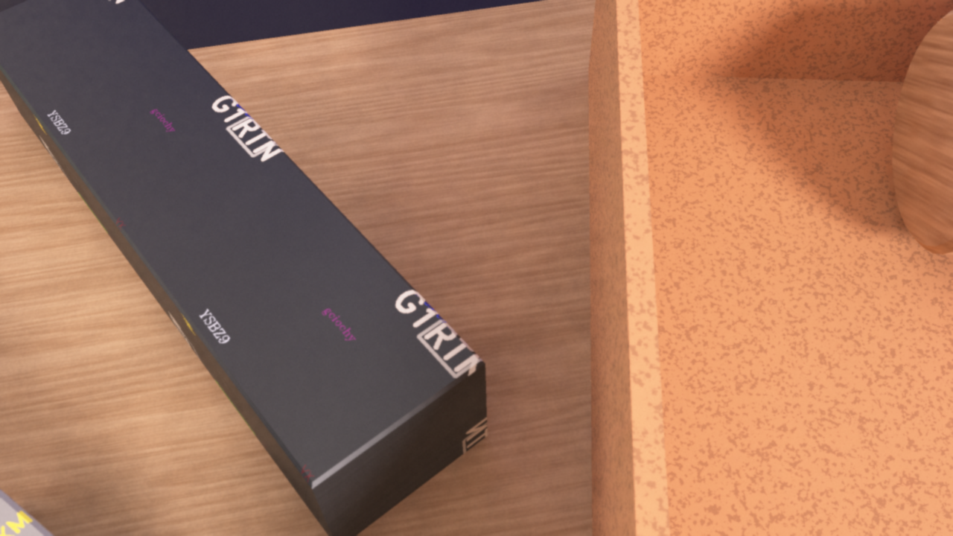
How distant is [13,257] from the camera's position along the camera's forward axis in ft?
0.844

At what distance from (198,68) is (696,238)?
0.146 meters

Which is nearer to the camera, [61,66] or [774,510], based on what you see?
[774,510]

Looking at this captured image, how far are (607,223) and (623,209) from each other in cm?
3.4

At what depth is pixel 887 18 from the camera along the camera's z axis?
0.268 m

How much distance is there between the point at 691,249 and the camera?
0.250 metres

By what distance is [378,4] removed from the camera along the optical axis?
32.1 cm

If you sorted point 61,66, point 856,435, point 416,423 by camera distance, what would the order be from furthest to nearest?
point 61,66, point 856,435, point 416,423

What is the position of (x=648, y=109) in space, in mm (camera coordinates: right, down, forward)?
(54, -50, 282)

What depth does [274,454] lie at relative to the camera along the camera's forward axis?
0.205 meters

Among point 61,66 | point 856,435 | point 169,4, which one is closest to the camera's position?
point 856,435

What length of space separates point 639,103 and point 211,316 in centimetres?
10.4

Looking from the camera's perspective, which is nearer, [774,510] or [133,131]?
[774,510]

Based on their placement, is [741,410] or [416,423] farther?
[741,410]

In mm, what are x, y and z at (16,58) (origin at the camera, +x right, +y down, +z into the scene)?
(-129, -59, 252)

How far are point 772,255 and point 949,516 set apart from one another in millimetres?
79

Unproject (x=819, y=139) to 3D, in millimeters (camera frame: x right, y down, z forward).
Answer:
(104, -39, 273)

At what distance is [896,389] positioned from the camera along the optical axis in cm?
22.3

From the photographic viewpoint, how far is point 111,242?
0.851 feet

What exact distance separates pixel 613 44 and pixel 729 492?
4.20 inches

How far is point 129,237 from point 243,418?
0.170 ft

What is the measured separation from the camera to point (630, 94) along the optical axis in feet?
0.602

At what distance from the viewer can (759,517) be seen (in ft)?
0.671
